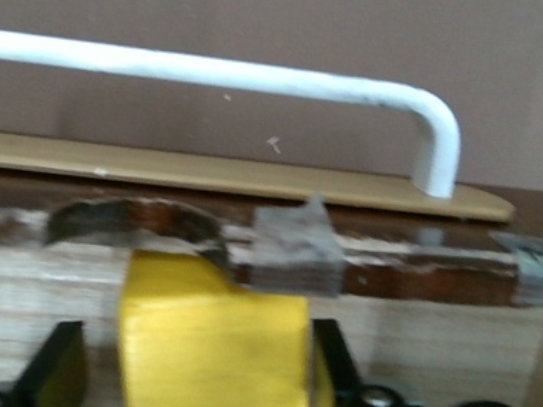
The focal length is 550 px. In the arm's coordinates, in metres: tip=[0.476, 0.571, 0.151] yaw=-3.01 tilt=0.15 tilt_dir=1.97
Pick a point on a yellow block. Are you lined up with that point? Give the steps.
Yellow block: at (213, 352)
Where the gripper would land: (198, 342)
Gap right in the picture ≈ 0.004 m
Gap up in the picture ≈ 0.016 m
Picture right, in the arm's axes = (cos(yaw), sin(yaw)) = (cos(-3.01), sin(-3.01)) = (-0.991, -0.131)
Picture up, in the arm's axes = (-sin(yaw), cos(yaw)) = (0.131, -0.991)
Move = gap right * picture right + gap up * picture up = 0.004 * (-0.991, -0.131) + 0.016 * (0.131, -0.991) = (-0.002, -0.016) m
New position = tip + move = (0.476, 0.571) + (-0.002, -0.016) = (0.474, 0.555) m
Distance to move = sqrt((-0.002)^2 + (-0.016)^2) = 0.016 m
Lined up (within 0.02 m)? 0.016 < 0.02, so yes
